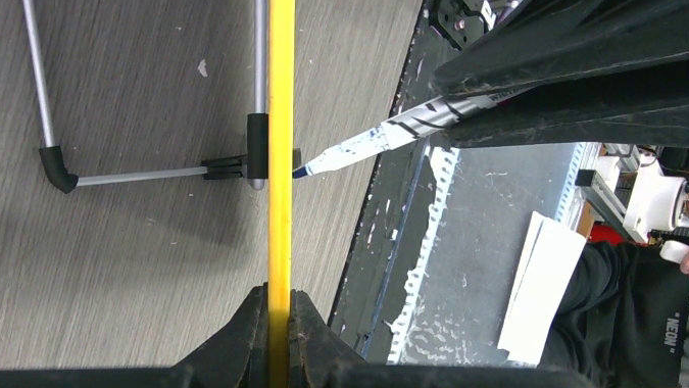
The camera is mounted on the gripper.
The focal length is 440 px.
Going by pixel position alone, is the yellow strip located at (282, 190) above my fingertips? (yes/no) yes
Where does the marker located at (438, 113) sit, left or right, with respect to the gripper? right
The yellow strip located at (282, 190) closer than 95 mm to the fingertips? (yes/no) yes
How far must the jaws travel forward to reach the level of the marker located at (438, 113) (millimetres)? 40
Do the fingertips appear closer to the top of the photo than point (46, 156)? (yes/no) no
